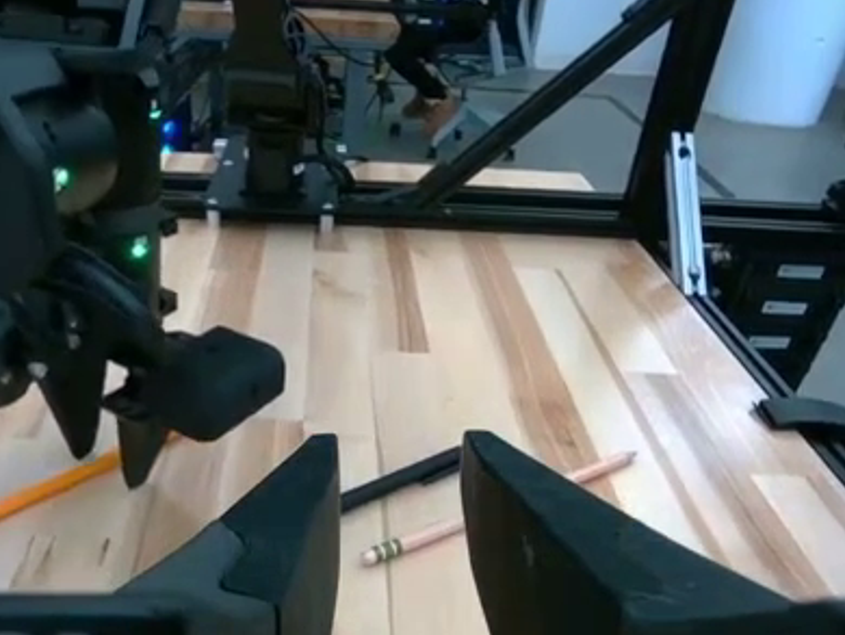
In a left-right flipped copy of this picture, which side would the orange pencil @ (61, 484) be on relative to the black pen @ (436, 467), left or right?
Right.
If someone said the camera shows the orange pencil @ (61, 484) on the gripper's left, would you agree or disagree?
Agree.
